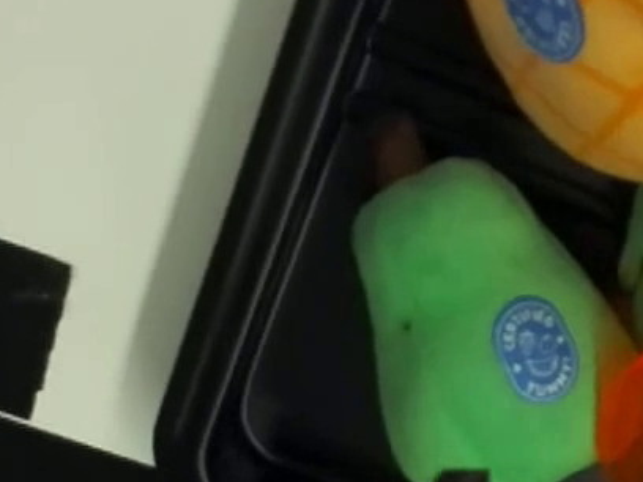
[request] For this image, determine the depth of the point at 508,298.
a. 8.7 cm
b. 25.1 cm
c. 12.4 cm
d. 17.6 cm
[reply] b
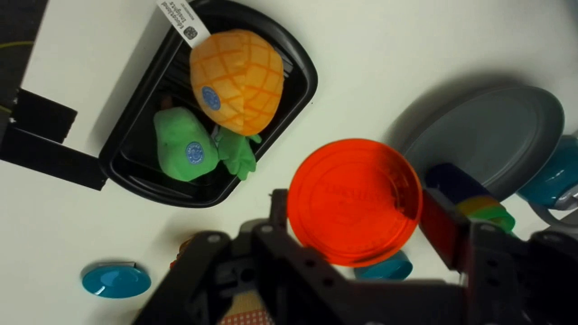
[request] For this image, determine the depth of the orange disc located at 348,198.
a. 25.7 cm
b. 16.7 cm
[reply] b
